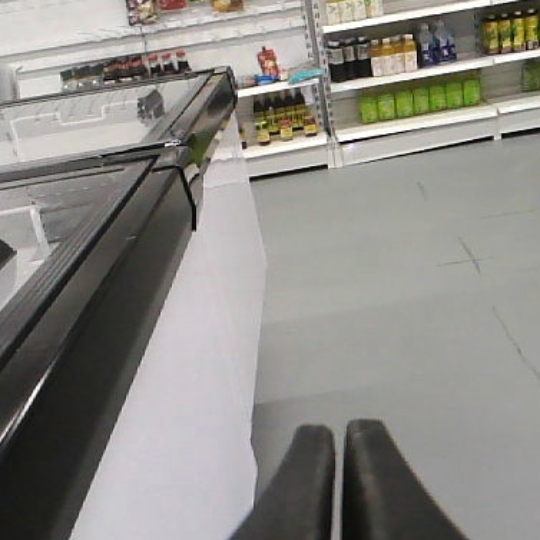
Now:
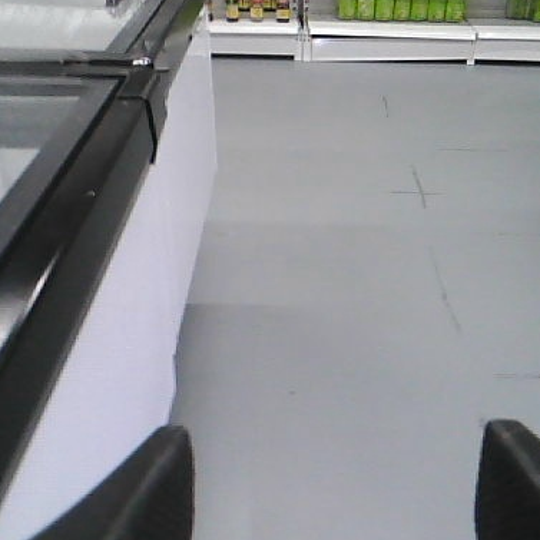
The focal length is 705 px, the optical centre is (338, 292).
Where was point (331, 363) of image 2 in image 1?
[413, 434]
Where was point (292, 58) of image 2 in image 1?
[326, 166]
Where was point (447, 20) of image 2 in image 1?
[467, 104]
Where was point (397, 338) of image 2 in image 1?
[477, 399]
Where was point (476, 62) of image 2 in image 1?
[503, 136]
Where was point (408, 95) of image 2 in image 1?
[443, 177]
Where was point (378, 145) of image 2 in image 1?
[422, 225]
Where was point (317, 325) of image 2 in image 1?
[392, 400]
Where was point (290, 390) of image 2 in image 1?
hidden
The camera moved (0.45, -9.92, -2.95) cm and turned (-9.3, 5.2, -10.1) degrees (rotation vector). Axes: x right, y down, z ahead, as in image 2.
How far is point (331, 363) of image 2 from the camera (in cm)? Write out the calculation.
Same point in image 1: (413, 434)
Lens distortion: small
Without the rotation = (413, 434) rotated by (9.3, -5.2, 10.1) degrees = (333, 323)
Shift in y = 323 - 363 = -40 px
Pixels from centre = 323 - 292 = 31 px
Depth = (focal length * move down - pixels from centre * move ahead) / shift = (705 * (-9.92) - 31 * (-2.95)) / (-40) = (-6993.6 - (-91.45)) / (-40) = -6902.15 / (-40) = 172.6 cm
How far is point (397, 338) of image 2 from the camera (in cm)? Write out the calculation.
Same point in image 1: (477, 399)
Lens distortion: small
Without the rotation = (477, 399) rotated by (9.3, -5.2, 10.1) degrees = (400, 300)
Shift in y = 300 - 338 = -38 px
Pixels from centre = 300 - 292 = 8 px
Depth = (focal length * move down - pixels from centre * move ahead) / shift = (705 * (-9.92) - 8 * (-2.95)) / (-38) = (-6993.6 - (-23.6)) / (-38) = -6970 / (-38) = 183.4 cm
